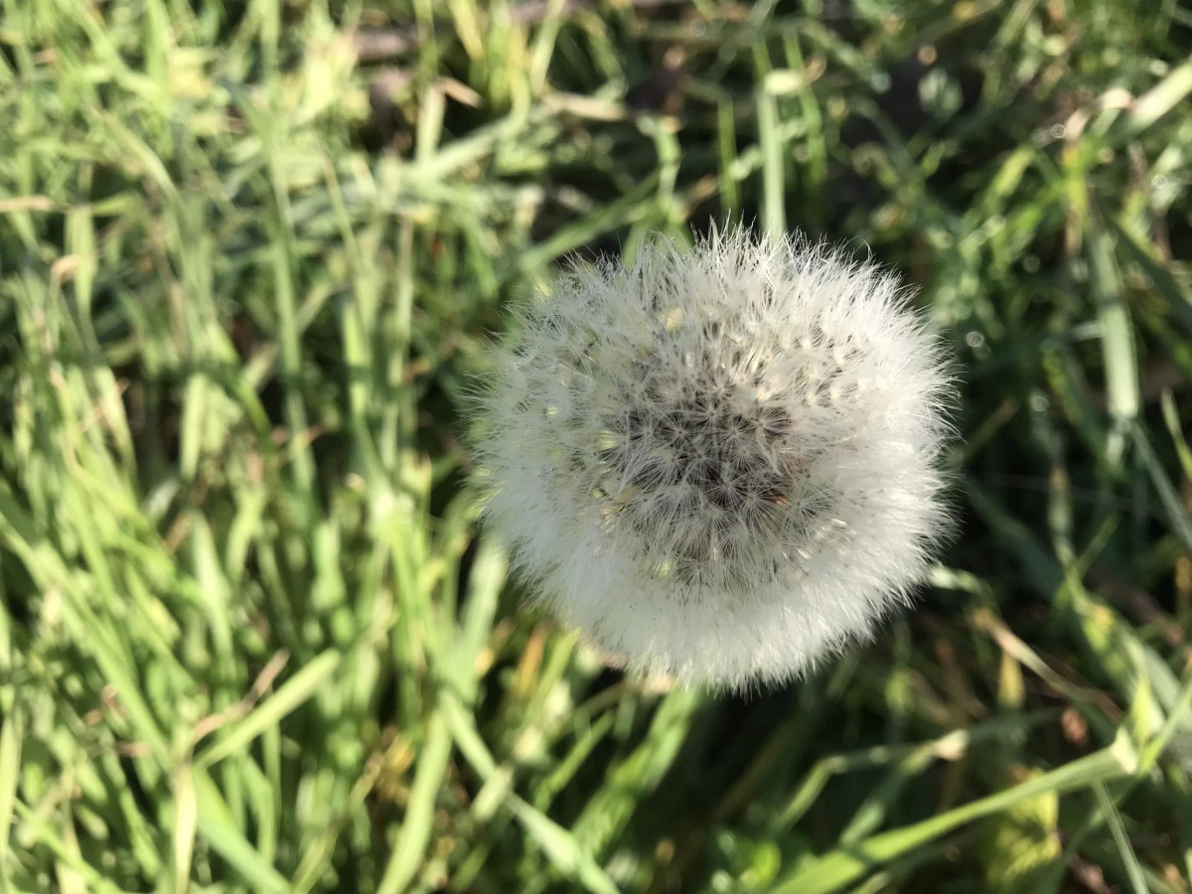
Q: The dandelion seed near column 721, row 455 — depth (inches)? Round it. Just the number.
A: 4
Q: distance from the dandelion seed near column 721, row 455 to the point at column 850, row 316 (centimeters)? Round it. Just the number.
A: 2
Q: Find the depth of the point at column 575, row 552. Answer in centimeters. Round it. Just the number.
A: 11
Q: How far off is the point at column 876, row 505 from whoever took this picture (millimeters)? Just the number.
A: 105
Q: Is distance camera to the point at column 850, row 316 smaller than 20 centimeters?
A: Yes.
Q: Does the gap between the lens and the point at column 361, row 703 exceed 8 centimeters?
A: Yes.
